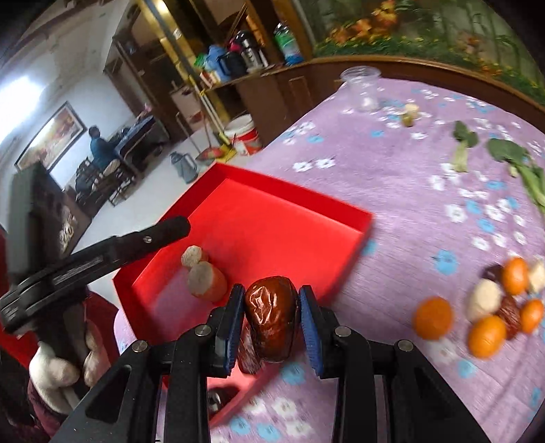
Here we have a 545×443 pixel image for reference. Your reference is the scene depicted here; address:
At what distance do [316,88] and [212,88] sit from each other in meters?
0.93

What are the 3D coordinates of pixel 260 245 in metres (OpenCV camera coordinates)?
(-0.013, 0.026, 0.227)

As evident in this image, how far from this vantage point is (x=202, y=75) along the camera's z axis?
150.8cm

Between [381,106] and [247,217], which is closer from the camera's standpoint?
[247,217]

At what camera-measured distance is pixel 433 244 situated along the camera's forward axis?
0.528ft

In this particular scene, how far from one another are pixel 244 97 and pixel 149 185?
1923 mm

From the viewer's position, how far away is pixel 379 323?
0.14 m

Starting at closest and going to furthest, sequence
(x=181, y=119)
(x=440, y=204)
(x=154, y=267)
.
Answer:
(x=440, y=204)
(x=154, y=267)
(x=181, y=119)

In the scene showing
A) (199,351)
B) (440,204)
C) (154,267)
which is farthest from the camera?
(154,267)

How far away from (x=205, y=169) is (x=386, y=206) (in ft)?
7.04

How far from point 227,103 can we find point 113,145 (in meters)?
2.23

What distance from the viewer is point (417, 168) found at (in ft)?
0.73

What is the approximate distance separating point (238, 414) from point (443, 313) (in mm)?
184

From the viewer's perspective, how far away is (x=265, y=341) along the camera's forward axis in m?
0.09

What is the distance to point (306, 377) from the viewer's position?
13.3 centimetres

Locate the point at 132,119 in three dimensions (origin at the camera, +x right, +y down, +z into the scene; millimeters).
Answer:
(-3086, -2340, 3585)

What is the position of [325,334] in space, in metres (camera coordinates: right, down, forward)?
(0.020, 0.042, 0.070)

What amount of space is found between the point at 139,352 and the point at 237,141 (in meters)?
1.95

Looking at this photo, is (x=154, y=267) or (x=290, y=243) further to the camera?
(x=154, y=267)

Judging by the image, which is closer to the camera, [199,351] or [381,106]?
[199,351]

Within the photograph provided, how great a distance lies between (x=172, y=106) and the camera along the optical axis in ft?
9.68

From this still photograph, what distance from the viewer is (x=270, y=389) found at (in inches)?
5.27

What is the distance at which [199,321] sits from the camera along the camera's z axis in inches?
7.48
